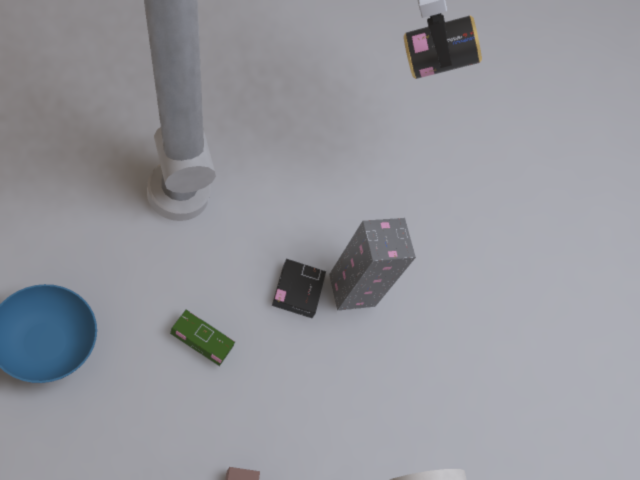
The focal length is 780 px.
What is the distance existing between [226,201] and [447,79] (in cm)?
59.3

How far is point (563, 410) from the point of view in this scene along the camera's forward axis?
1.397 m

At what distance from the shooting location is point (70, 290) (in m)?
1.224

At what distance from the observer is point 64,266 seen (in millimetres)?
1290

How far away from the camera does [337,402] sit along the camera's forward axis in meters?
1.300

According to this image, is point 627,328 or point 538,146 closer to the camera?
point 627,328

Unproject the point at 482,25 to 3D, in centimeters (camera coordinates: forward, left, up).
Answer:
(179.2, -37.5, 49.5)

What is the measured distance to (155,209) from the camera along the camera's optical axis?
1366 millimetres

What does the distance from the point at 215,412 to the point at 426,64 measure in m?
0.641

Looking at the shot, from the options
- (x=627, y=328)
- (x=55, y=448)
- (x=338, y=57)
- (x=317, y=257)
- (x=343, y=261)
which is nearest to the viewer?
(x=55, y=448)

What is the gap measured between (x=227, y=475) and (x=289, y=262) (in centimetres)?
37.8

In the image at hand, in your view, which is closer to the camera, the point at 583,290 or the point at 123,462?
the point at 123,462

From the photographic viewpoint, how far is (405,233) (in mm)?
1232

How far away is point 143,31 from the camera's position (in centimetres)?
154.7

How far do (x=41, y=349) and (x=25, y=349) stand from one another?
2.4 centimetres

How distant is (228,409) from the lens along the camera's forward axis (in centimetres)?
125.0

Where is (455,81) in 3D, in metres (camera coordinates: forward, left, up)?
(1.693, -0.296, 0.346)
